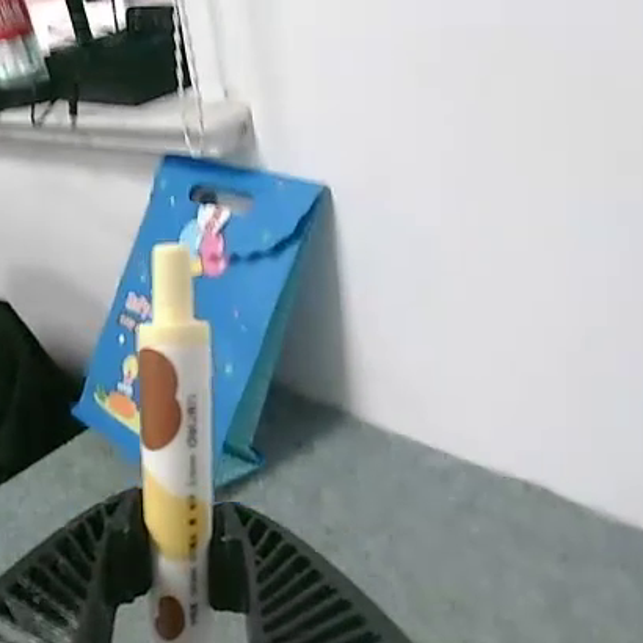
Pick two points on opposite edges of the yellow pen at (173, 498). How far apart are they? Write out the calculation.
Actual size ≈ 1.2 cm
Opposite edges: (143, 499), (212, 497)
Size in the image = √((212 - 143)² + (499 - 497)²) = 69 px
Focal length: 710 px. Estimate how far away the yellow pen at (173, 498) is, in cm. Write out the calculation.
Distance from the camera = focal length · actual size / size in the image = 710 · 1.2 / 69 = 12.3 cm
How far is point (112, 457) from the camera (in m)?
0.652
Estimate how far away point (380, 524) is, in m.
0.518
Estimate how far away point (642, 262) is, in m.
0.394
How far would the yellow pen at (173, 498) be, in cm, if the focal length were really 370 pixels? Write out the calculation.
Distance from the camera = focal length · actual size / size in the image = 370 · 1.2 / 69 = 6.4 cm
